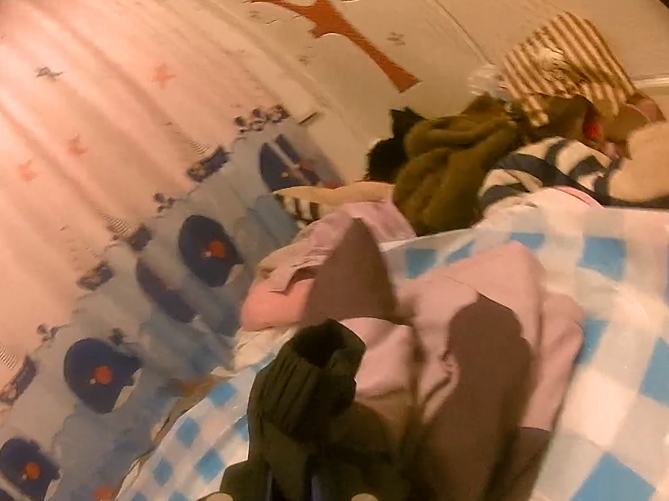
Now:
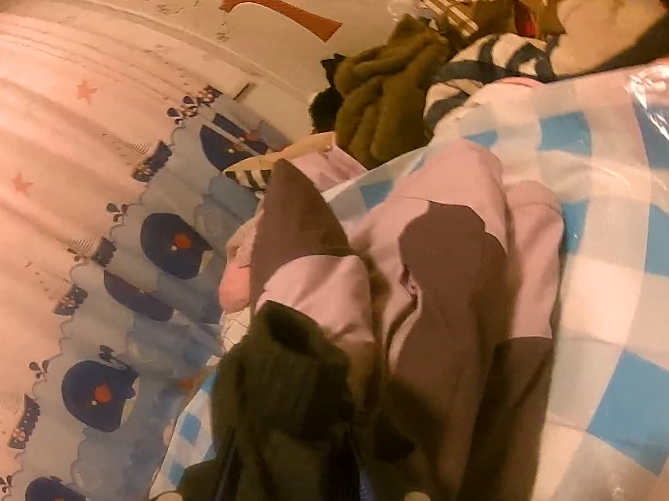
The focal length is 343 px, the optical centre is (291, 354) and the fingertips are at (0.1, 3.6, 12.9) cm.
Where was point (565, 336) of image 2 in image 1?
[561, 432]
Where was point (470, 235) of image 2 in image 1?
[508, 335]
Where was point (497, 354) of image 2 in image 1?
[508, 438]
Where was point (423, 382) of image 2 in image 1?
[446, 449]
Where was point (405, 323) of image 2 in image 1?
[437, 394]
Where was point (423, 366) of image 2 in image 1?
[447, 436]
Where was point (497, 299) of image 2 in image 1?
[517, 393]
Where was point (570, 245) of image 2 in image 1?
[583, 357]
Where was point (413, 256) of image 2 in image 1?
[456, 340]
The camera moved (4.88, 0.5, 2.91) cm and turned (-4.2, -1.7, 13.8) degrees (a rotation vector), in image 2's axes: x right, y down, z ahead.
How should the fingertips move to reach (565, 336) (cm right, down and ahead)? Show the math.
Same point in image 1: (561, 432)
Lens distortion: too large to triangulate
Depth: about 17.2 cm
Right of the camera: about 18.1 cm
Down from the camera: about -1.2 cm
Offset = (right, down, depth) - fingertips = (18.1, -1.2, 17.2) - (0.1, 3.6, 12.9) = (18.0, -4.8, 4.3) cm
Would closing now pinch that exact spot? no
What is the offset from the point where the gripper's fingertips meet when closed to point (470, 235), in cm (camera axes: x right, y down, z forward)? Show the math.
Same point in image 1: (508, 335)
Lens distortion: too large to triangulate
Depth: about 18.5 cm
Right of the camera: about 11.3 cm
Down from the camera: about -7.5 cm
Offset = (right, down, depth) - fingertips = (11.3, -7.5, 18.5) - (0.1, 3.6, 12.9) = (11.2, -11.1, 5.6) cm
Would closing now pinch that exact spot? no
